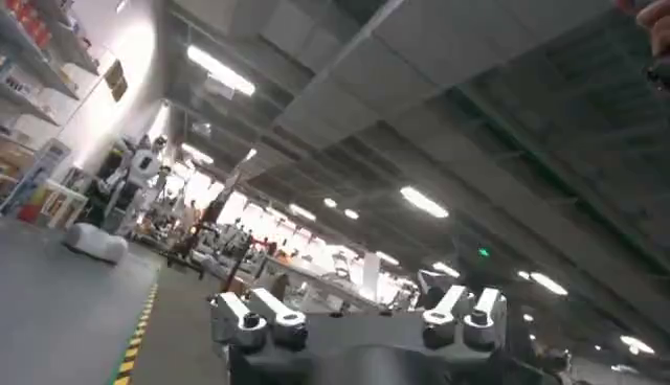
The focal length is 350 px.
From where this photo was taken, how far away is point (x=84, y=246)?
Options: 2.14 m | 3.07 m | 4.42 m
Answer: 4.42 m
